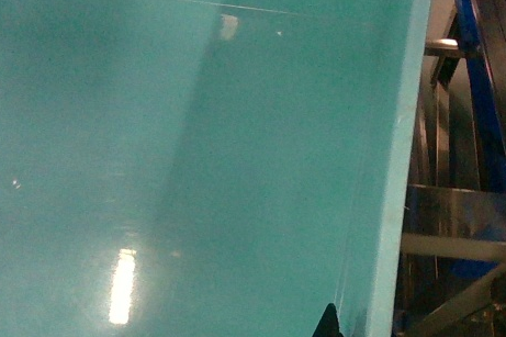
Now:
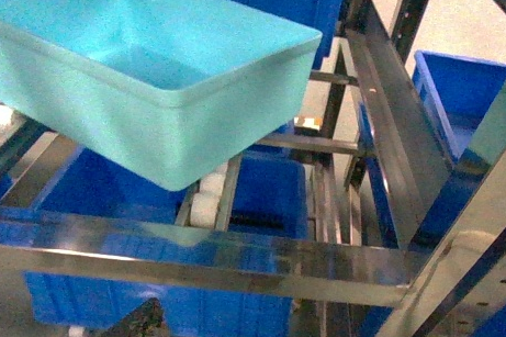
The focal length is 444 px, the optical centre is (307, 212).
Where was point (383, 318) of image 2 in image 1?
[487, 264]
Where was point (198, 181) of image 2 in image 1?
hidden
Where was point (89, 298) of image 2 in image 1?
hidden
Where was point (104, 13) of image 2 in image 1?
out of view
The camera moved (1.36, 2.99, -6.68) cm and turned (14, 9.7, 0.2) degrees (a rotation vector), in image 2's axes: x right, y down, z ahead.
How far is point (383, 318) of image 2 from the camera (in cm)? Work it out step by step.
Match in image 1: (487, 264)
Lens distortion: small
With the camera's turn undone = (487, 264) rotated by (-14, -9.7, -0.2) degrees = (412, 373)
Disparity in y = 373 − 318 = 55 px
Pixels from centre = 373 − 212 = 161 px
Depth = (focal length × move down − pixels from centre × move ahead) / disparity = (444 × 2.99 − 161 × (-6.68)) / 55 = (1327.56 − (-1075.48)) / 55 = 2403.04 / 55 = 43.7 cm
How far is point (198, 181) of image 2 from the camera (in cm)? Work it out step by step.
Match in image 1: hidden, so can't triangulate
Depth by eye ≈ 45.1 cm
